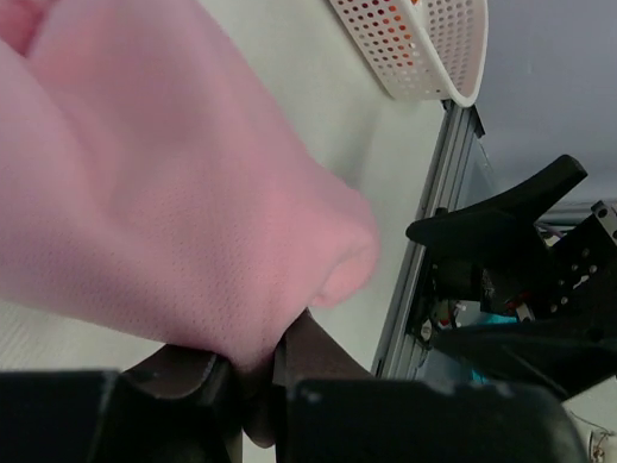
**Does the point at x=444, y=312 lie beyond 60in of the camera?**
no

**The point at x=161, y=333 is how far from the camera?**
0.097m

